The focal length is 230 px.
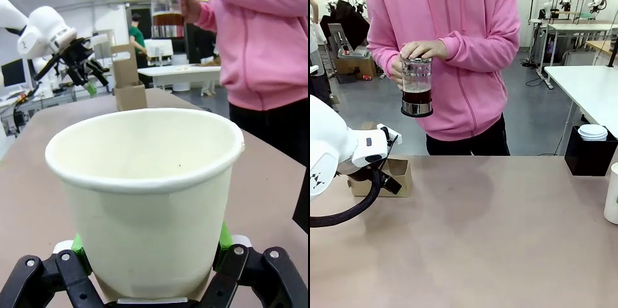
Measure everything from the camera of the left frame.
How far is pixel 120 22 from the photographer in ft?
18.821

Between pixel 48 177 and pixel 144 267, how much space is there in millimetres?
383

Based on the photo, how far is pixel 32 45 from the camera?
58.6cm

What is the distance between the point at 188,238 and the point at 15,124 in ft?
8.310

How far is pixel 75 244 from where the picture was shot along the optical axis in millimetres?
109

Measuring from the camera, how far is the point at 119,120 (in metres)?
0.130

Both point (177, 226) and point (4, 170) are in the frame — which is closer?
point (177, 226)

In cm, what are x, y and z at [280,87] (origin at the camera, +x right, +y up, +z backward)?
(28.8, 15.2, -46.1)

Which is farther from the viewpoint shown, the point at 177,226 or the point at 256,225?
the point at 256,225

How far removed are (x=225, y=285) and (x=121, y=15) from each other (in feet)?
22.558

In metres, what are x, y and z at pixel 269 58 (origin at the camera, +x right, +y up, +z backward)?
(0.267, 0.217, -0.459)

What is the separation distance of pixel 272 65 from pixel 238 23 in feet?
0.468

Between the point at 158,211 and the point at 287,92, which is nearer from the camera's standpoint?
the point at 158,211

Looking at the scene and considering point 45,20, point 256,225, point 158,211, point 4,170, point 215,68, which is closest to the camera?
point 158,211

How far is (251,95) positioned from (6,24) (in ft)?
2.724

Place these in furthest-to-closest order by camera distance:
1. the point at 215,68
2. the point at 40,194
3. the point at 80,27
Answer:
1. the point at 80,27
2. the point at 215,68
3. the point at 40,194

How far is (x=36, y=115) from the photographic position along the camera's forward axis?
92.6cm

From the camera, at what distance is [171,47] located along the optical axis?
16.537ft

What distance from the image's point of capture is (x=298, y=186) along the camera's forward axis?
1.025ft

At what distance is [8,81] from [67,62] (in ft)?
9.577

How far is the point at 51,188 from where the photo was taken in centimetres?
37.6

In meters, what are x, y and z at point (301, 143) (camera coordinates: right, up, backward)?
(0.364, 0.028, -0.495)

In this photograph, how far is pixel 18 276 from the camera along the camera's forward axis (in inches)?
3.03
